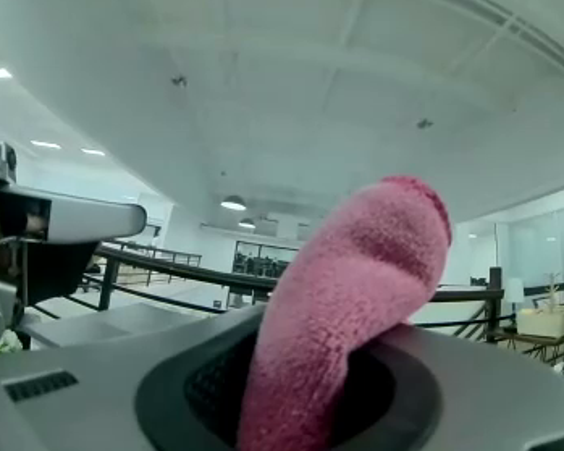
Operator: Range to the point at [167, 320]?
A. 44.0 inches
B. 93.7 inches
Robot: A. 44.0 inches
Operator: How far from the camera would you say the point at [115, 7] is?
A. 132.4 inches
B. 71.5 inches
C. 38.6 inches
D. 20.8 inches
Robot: B. 71.5 inches
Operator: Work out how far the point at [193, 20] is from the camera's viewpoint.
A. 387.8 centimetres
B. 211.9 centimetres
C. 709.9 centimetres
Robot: B. 211.9 centimetres
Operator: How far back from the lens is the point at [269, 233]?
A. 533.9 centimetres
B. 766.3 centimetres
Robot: B. 766.3 centimetres
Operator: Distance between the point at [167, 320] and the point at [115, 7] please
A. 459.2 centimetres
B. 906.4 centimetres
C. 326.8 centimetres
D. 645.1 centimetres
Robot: C. 326.8 centimetres
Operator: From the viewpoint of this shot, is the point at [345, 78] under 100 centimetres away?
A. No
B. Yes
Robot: A. No
